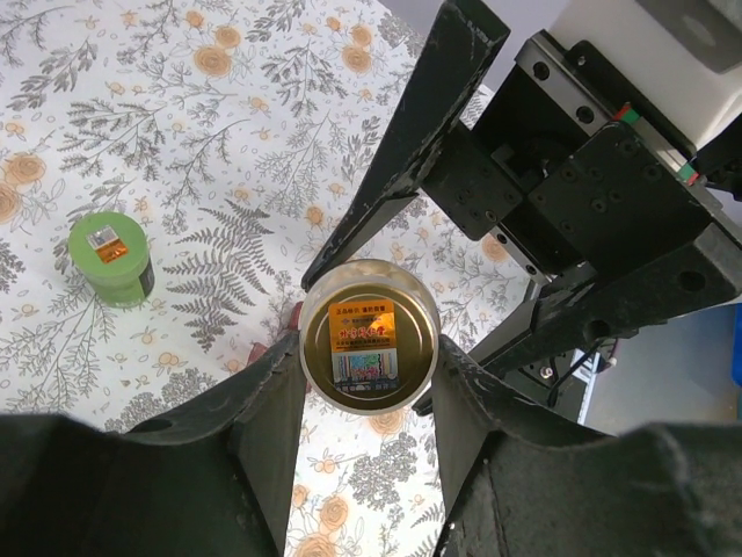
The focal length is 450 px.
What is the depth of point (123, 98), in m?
0.457
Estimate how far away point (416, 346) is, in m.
0.129
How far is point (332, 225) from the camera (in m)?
0.509
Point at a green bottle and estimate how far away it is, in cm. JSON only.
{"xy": [109, 248], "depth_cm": 31.8}
